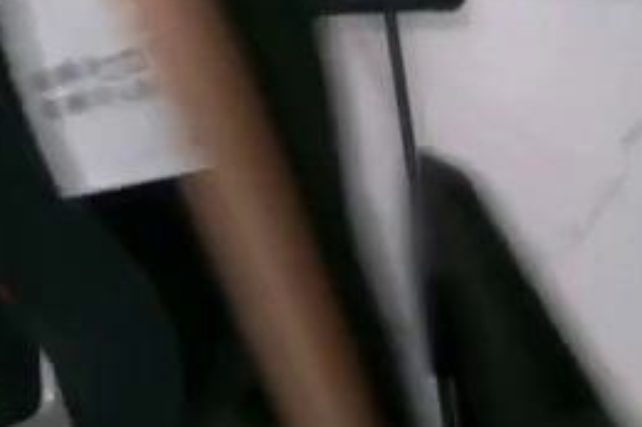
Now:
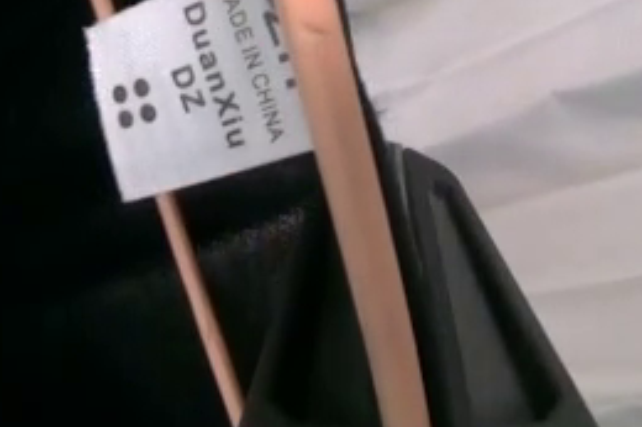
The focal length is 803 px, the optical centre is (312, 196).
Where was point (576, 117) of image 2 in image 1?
out of view
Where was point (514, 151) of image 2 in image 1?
out of view
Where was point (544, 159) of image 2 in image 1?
out of view
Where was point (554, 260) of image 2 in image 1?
out of view
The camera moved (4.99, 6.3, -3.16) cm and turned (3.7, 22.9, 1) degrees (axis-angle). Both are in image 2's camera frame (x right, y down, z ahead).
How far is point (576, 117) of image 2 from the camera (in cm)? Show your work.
In image 1: out of view, so can't triangulate
Estimated depth ~ 121.4 cm
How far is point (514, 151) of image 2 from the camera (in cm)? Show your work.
In image 1: out of view, so can't triangulate
Estimated depth ~ 129.1 cm
